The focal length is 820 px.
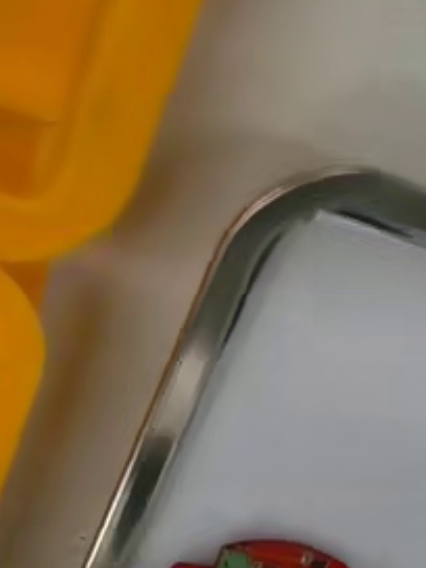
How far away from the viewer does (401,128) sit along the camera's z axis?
0.835 ft

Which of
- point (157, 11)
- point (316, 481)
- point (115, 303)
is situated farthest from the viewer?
point (316, 481)

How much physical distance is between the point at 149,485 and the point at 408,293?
0.345 feet

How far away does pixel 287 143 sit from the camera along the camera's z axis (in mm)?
253

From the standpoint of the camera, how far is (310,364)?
27.7cm

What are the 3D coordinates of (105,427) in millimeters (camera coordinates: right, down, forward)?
(-38, 50, 284)

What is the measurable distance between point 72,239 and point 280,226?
0.222ft

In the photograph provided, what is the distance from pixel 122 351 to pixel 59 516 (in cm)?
7.2

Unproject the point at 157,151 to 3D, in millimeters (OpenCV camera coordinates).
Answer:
(-17, -40, 251)

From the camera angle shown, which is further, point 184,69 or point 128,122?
point 184,69

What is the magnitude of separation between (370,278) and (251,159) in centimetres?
5.5

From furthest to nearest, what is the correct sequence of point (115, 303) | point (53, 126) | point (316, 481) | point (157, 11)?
1. point (316, 481)
2. point (115, 303)
3. point (53, 126)
4. point (157, 11)

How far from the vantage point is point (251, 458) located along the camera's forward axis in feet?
0.948

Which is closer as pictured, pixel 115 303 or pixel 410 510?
pixel 115 303

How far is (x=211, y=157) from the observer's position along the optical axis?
253 mm

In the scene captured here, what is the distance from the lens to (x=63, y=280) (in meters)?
0.263

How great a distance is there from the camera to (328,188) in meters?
0.228

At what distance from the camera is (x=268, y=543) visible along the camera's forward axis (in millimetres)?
303

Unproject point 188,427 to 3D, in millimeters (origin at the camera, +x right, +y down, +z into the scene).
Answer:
(-8, 50, 281)

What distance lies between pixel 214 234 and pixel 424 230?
0.215 feet

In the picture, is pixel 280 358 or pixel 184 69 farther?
pixel 280 358

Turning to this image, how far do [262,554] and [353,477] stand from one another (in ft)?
0.150

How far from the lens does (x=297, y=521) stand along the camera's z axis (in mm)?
301
